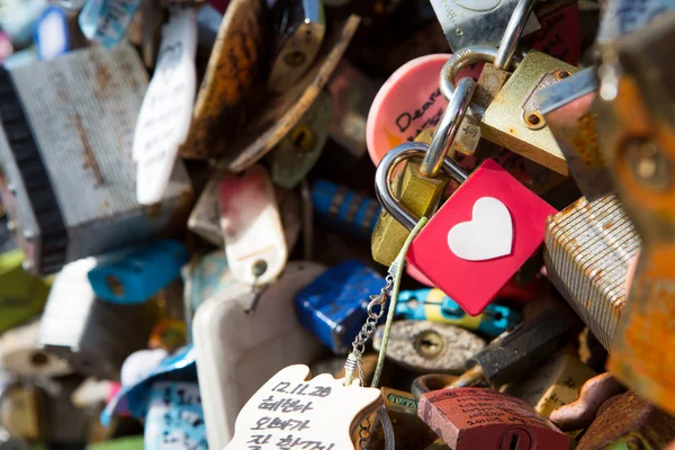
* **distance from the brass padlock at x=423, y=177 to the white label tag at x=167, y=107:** 5.1 inches
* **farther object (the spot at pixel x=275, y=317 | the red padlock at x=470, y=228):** the spot at pixel x=275, y=317
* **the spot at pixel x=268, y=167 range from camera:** 18.1 inches
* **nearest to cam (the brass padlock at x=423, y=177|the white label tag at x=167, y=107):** the brass padlock
